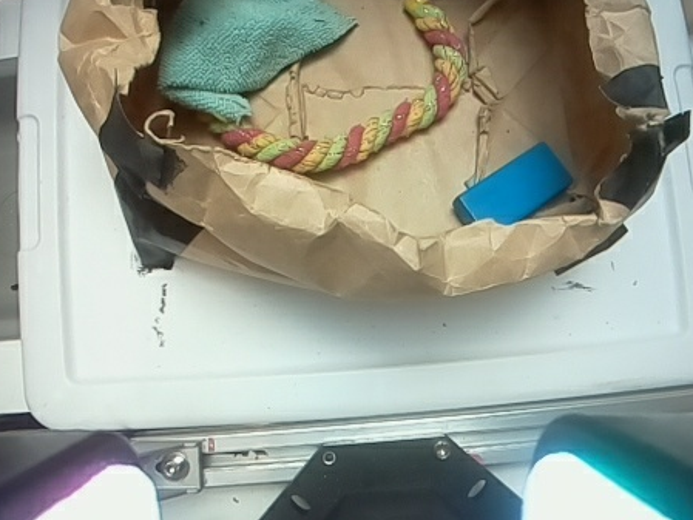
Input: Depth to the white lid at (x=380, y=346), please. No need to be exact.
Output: Approximately 29 centimetres
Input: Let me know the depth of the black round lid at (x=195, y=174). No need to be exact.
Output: This photo doesn't show any black round lid.
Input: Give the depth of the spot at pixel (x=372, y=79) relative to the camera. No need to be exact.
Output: Approximately 32 centimetres
